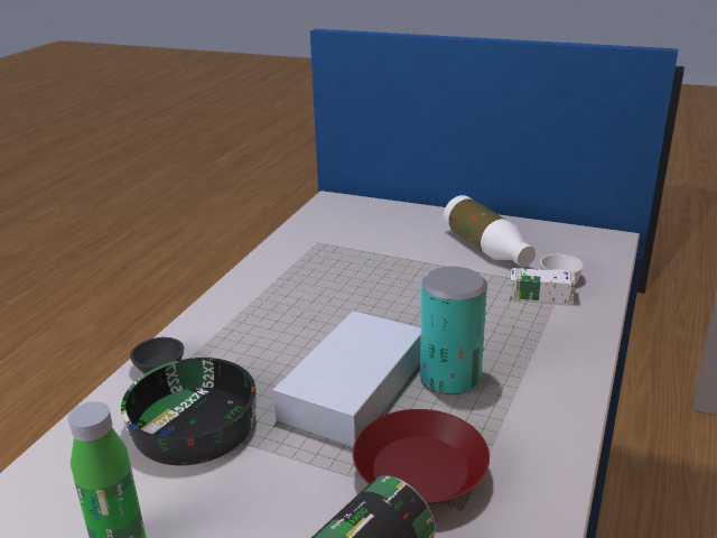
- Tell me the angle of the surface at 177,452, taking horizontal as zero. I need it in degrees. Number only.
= 82
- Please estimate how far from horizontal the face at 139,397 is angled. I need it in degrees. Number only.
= 82
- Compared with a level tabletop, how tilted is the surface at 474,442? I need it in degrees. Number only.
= 48
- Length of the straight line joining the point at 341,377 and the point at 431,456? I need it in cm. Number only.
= 12
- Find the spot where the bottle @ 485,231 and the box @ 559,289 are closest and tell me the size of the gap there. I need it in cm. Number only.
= 3
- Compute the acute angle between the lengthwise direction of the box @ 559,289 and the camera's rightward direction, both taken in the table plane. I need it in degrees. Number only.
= 11
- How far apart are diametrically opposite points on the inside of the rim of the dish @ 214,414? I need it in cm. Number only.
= 12
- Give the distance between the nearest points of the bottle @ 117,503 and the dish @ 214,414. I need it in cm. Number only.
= 7
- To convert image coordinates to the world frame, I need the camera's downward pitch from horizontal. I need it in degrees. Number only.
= 28
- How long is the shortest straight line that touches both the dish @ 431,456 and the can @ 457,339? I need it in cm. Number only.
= 6
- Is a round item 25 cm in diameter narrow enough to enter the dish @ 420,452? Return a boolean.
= false
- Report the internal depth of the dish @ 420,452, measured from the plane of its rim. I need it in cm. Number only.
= 2
